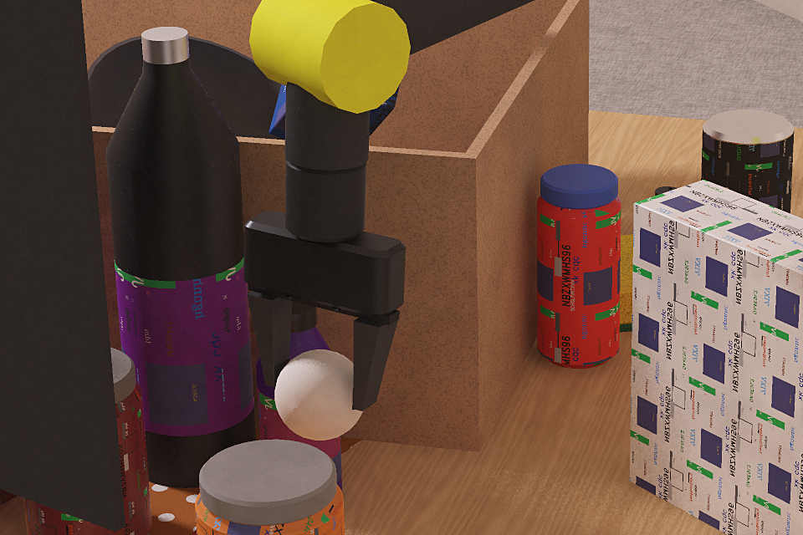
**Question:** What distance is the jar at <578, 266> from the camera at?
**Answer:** The z-distance from the camera to the jar at <578, 266> is 5.6 ft.

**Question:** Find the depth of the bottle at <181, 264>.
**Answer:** The depth of the bottle at <181, 264> is 5.0 ft.

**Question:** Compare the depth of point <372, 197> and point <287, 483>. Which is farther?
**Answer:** Of point <372, 197> and point <287, 483>, the one with the larger depth is point <372, 197>.

